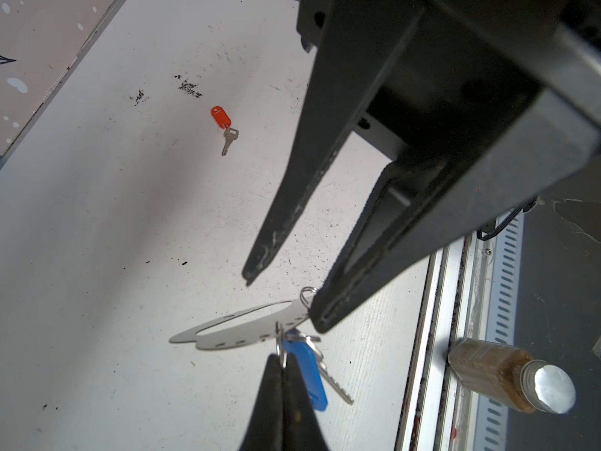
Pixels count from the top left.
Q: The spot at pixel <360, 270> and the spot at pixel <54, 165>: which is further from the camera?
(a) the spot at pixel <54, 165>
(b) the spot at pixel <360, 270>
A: (a)
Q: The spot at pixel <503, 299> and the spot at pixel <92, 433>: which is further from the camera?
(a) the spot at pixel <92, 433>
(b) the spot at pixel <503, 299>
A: (b)
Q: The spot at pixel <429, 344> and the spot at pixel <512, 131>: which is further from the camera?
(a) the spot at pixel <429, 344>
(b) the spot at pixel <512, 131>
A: (a)
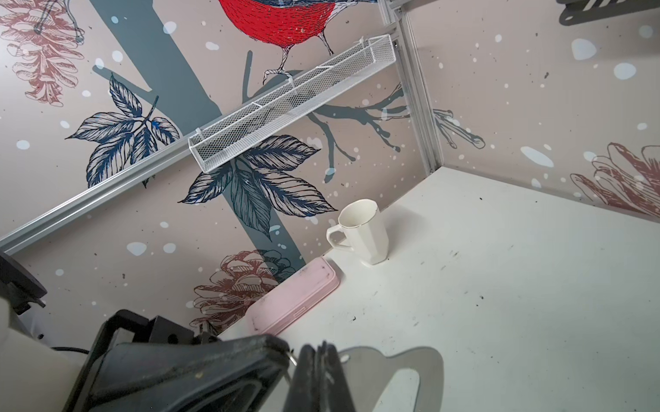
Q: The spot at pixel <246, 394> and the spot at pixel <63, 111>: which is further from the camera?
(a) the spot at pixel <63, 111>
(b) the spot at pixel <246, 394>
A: (a)
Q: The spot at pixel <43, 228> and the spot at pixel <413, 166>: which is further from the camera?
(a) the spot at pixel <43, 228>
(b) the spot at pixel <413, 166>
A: (b)
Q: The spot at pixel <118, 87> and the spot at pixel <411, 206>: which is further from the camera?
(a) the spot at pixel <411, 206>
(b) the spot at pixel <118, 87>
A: (a)
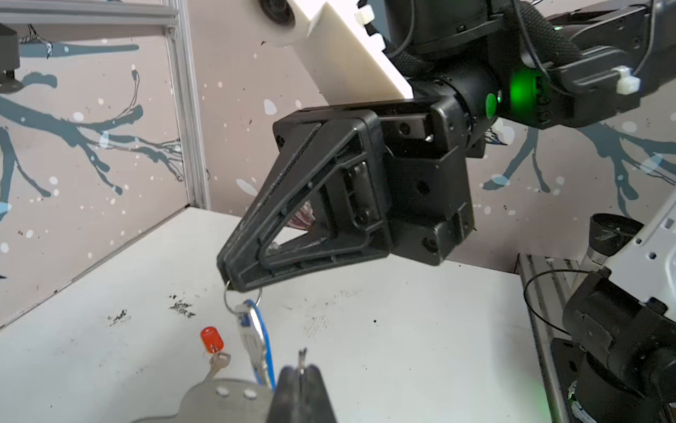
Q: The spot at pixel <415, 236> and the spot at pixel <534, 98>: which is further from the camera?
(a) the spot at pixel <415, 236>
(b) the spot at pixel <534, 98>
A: (b)
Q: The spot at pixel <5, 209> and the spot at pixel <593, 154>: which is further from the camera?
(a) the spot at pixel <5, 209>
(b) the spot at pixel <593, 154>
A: (b)
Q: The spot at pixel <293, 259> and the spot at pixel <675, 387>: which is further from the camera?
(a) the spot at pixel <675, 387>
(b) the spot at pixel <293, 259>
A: (a)
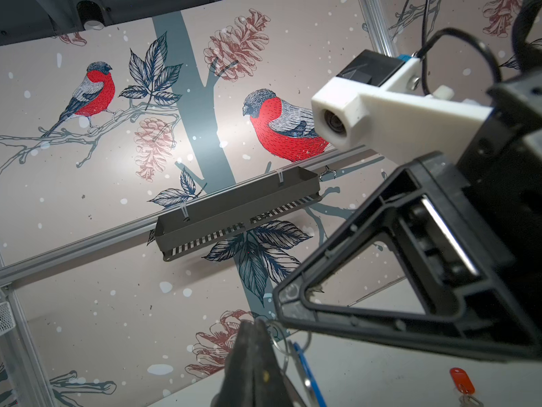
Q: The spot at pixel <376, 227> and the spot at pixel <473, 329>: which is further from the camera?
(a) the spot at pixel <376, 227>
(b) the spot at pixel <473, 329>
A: (a)
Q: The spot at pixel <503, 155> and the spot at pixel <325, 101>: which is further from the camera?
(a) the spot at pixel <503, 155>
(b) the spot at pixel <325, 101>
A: (b)
